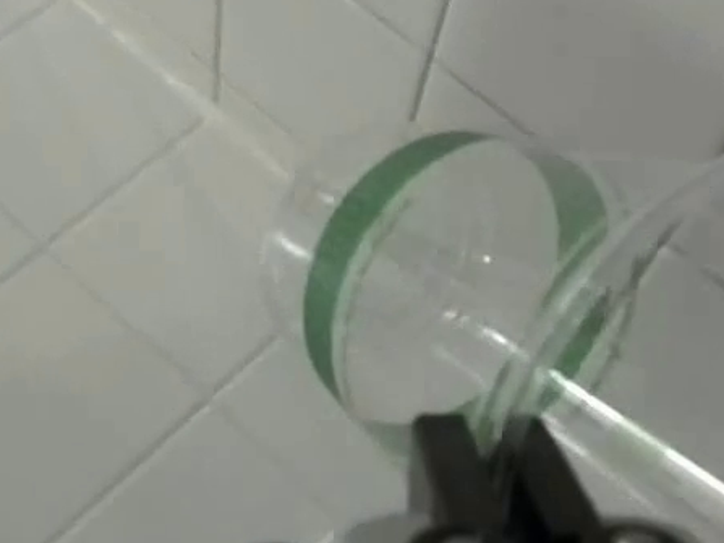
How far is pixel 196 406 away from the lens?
54.1cm

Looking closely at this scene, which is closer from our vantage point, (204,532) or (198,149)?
(204,532)

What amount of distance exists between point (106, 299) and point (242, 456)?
0.341 ft

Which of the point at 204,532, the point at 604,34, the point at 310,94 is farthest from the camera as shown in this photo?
the point at 310,94

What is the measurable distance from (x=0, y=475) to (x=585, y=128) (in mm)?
289

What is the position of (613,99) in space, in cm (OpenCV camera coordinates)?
(8.5, -5.8, 41.7)

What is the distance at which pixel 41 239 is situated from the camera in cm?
57.7

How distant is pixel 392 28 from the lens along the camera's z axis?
1.561ft

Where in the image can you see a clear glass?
[698, 453]

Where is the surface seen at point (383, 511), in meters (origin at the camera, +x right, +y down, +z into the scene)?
(0.009, 0.107, 0.526)

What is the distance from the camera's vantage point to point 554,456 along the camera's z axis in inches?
6.05

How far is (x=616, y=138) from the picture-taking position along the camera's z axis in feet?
1.408

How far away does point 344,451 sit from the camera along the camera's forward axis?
0.539 m

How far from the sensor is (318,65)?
1.736ft

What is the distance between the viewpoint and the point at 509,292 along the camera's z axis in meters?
0.195

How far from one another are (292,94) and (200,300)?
107mm

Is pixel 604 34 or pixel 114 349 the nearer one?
pixel 604 34

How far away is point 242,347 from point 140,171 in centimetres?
11.4
